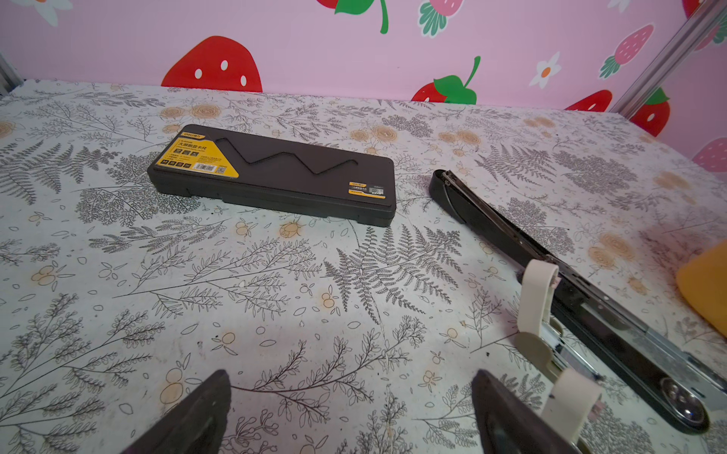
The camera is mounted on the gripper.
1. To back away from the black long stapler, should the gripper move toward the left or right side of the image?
left
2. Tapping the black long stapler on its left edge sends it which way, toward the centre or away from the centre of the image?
away from the centre
